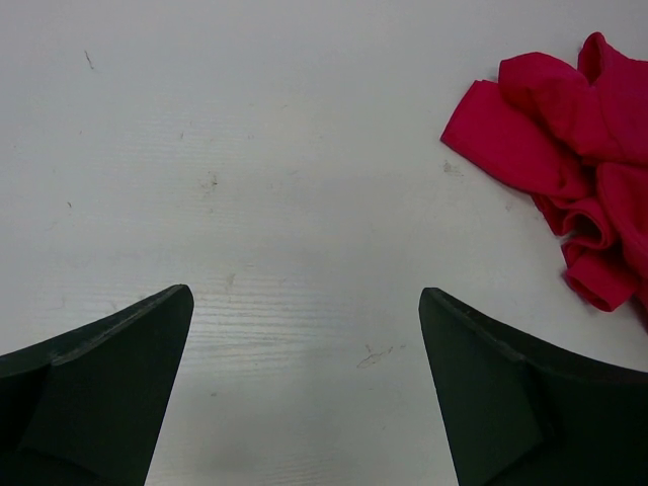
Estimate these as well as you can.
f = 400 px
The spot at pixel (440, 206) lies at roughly 31.7 centimetres from the camera.
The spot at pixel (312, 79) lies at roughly 32.7 centimetres from the camera.
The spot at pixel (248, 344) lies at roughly 25.8 centimetres from the camera.
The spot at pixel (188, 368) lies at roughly 24.7 centimetres from the camera.
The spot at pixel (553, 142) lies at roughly 34.5 centimetres from the camera.
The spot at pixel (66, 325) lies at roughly 24.0 centimetres from the camera.
